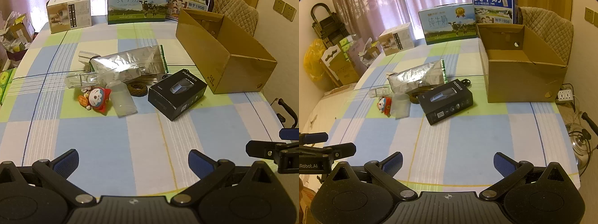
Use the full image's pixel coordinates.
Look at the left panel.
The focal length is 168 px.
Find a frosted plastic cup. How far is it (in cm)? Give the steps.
Location: (123, 99)
Opposite edges: (114, 81), (128, 115)
Size in pixels = sqrt((128 - 114)**2 + (115 - 81)**2) = 37 px
Real size ~ 8.5 cm
Depth = focal length * real size / size in pixels = 168 * 8.5 / 37 = 38.6 cm
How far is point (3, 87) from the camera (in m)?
0.645
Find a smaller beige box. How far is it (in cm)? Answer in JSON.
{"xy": [68, 13], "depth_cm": 56.2}
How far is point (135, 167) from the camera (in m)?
0.289
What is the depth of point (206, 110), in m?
0.383
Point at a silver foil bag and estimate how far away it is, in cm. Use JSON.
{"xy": [129, 62], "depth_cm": 39.0}
